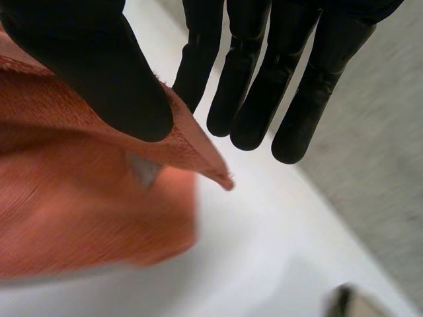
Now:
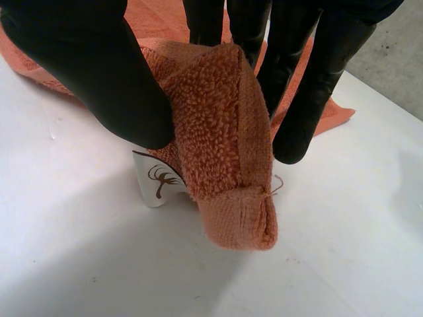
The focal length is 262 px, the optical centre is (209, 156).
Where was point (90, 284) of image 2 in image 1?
out of view
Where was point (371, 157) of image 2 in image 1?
[254, 255]
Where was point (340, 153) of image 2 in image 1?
[215, 244]
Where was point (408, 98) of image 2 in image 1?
[337, 198]
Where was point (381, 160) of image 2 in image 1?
[265, 260]
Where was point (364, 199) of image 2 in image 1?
[210, 308]
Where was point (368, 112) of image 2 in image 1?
[285, 203]
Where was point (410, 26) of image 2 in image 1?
[346, 132]
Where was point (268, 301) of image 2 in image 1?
out of view
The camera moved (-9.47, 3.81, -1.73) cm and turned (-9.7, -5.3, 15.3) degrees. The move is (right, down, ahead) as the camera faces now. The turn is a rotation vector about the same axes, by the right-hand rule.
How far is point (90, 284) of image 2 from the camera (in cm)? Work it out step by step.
Same point in image 1: out of view, so can't triangulate
Estimated depth ≈ 11.2 cm
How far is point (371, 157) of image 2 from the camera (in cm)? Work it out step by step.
Same point in image 1: (254, 255)
Lens distortion: small
Corrected for the turn = (254, 255) rotated by (9.7, 5.3, -15.3) degrees = (295, 191)
Shift in x = 295 - 371 = -76 px
Pixels from centre = 295 - 209 = 86 px
Depth = (focal length * move right - pixels from centre * move ahead) / shift = (262 * (-9.47) - 86 * (-1.73)) / (-76) = (-2481.14 - (-148.78)) / (-76) = -2332.36 / (-76) = 30.7 cm
